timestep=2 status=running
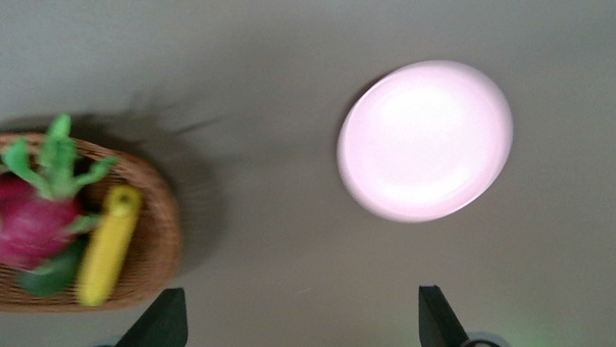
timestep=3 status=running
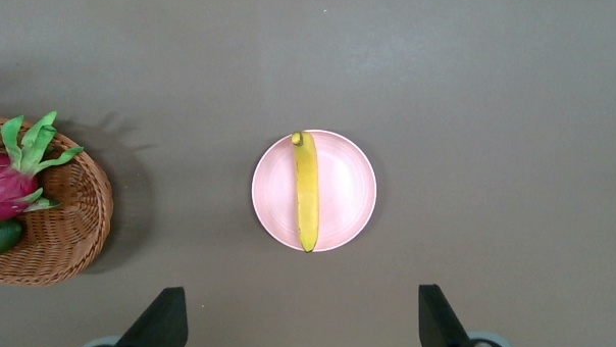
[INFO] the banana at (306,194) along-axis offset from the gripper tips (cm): 43.8
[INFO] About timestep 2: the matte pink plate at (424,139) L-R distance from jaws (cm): 13.1 right
